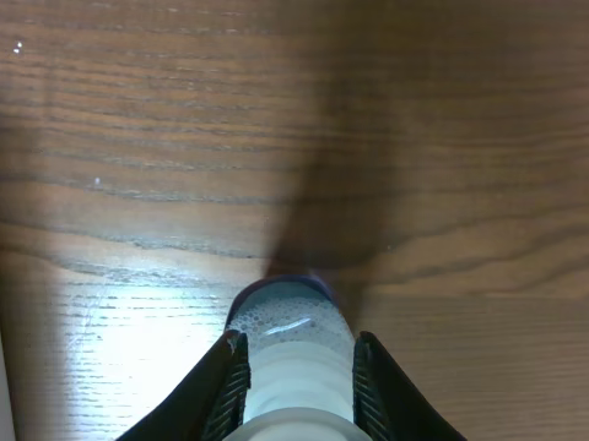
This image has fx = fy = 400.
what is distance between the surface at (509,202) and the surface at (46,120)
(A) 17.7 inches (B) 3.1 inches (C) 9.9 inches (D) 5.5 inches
(C)
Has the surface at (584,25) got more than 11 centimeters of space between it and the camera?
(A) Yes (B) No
(A)
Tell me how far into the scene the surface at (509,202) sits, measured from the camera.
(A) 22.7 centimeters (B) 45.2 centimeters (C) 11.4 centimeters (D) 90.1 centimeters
(A)
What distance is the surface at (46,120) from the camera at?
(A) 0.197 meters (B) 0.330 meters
(A)
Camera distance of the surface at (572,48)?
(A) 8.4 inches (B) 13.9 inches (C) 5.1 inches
(A)
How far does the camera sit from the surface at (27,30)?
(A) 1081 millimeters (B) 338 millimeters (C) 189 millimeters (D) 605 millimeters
(C)
